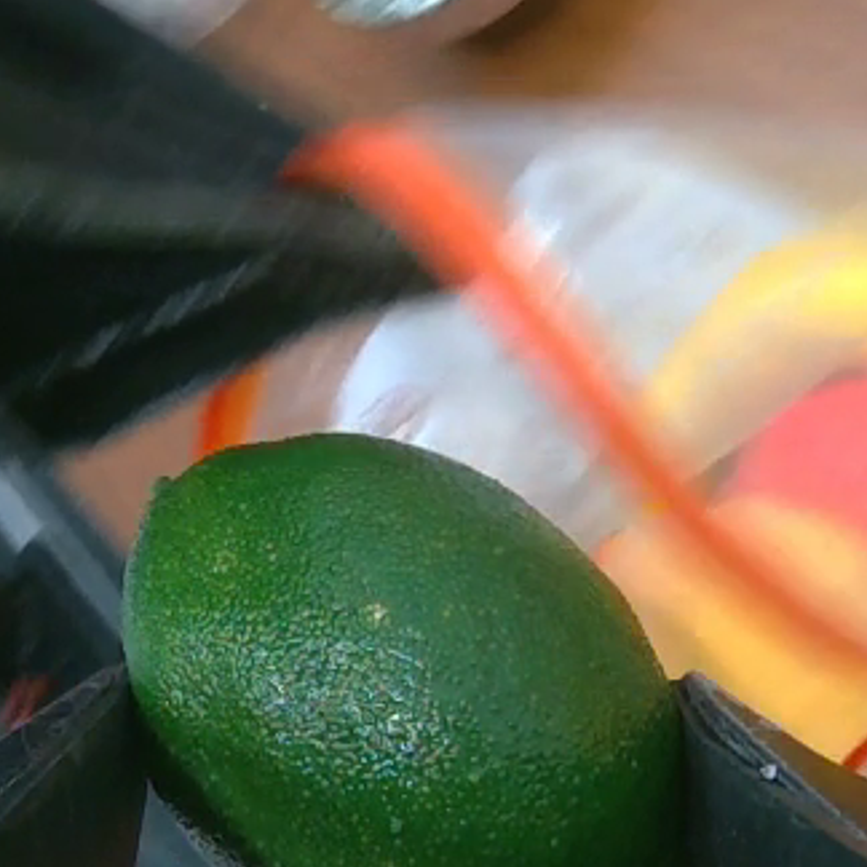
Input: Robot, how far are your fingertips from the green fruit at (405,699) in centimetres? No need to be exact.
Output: 3 cm.
